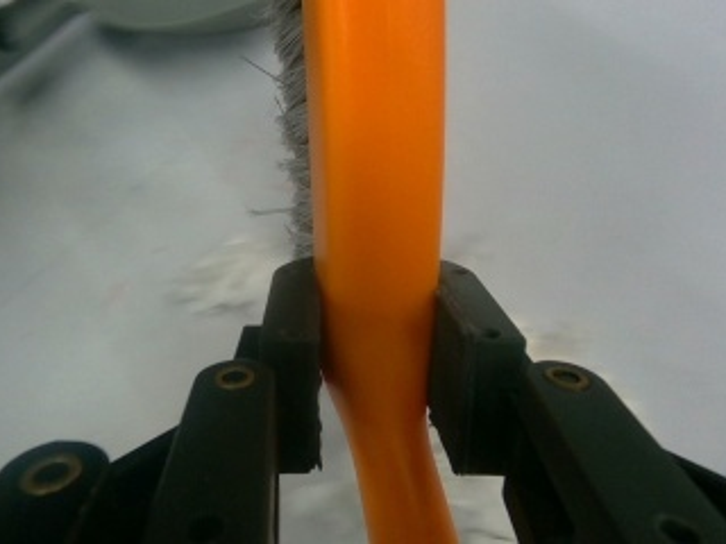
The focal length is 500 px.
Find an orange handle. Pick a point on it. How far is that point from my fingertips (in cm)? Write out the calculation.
Where the fingertips would meet: pixel (364, 300), depth ≈ 11.2 cm
Orange handle: pixel (375, 39), depth ≈ 7.9 cm
Forward = object depth - fingertip depth = 7.9 - 11.2 = -3.3 cm
Right of the fingertips ≈ -0.1 cm
Down from the fingertips ≈ -4.4 cm
Distance = √(forward² + right² + down²) = √((-3.3)² + (-0.1)² + (-4.4)²) = 5.5 cm
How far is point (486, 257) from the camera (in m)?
0.199
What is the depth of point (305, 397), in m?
0.077
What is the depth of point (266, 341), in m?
0.076
